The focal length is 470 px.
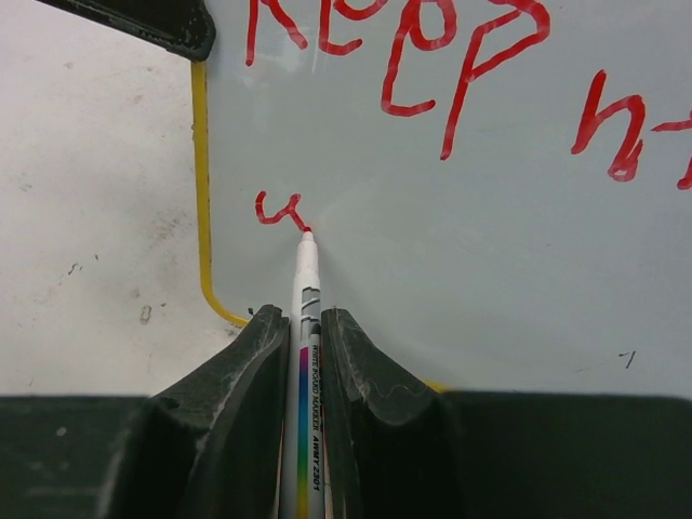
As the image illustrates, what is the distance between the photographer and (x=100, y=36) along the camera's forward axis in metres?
0.374

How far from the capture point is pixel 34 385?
0.249 meters

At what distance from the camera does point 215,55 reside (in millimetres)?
169

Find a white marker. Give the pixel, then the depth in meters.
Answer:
[306,283], 0.158 meters

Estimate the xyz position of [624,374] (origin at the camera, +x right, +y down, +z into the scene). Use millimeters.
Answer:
(109, 45, 190)

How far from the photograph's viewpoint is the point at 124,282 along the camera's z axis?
10.85 inches

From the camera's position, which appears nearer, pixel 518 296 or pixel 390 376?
pixel 390 376

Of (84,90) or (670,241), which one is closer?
(670,241)

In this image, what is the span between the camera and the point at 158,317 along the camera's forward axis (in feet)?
0.874

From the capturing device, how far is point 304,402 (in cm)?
11.6

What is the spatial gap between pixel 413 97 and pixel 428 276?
7.1cm

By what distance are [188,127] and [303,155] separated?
0.186m

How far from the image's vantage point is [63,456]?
0.092 ft

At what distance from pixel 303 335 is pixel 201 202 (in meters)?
0.103

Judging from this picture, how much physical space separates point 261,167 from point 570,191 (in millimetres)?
113

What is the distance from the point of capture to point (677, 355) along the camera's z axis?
7.06 inches

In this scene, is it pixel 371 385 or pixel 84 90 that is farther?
pixel 84 90

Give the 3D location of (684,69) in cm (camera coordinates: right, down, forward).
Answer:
(9.1, -5.1, 13.2)
